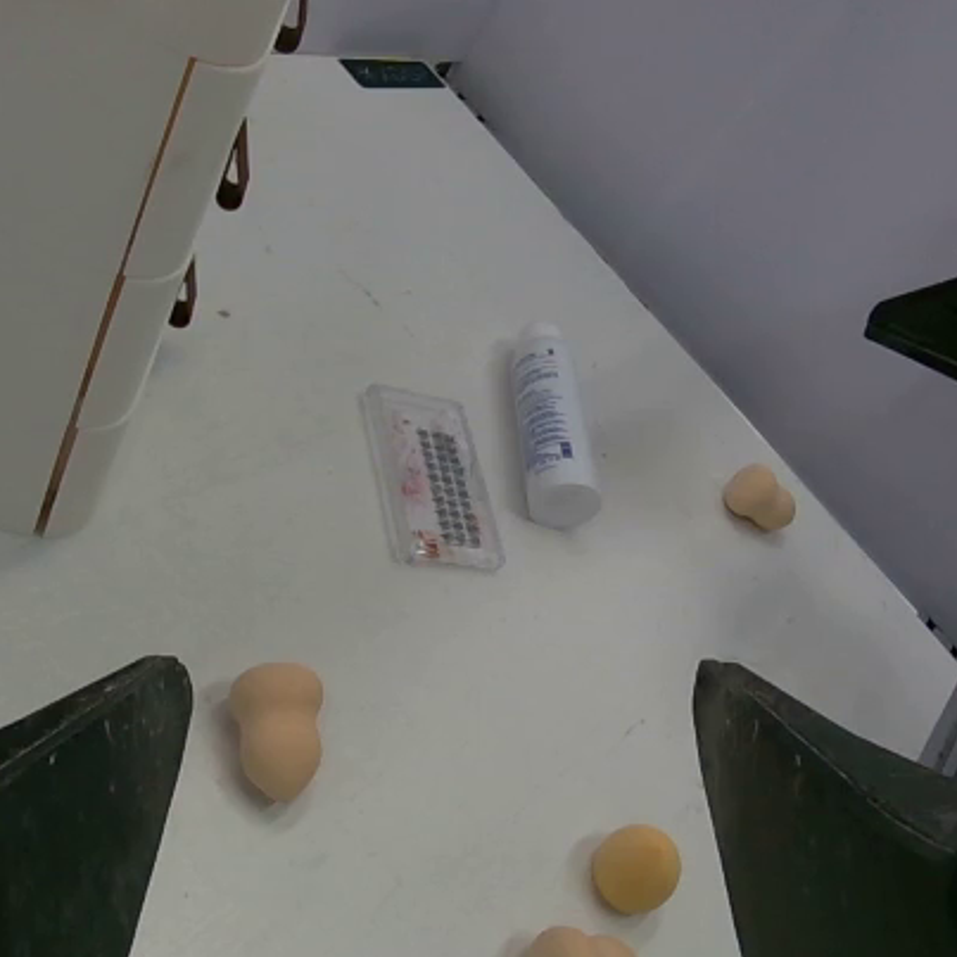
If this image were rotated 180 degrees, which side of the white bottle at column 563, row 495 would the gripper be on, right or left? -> right
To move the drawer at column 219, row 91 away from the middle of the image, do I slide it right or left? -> left
